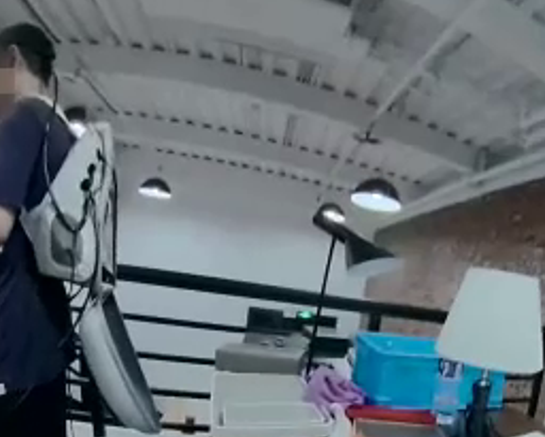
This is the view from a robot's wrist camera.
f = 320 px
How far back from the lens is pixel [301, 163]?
213.0 inches

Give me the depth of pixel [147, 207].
231.1 inches

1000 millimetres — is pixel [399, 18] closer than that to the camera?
No

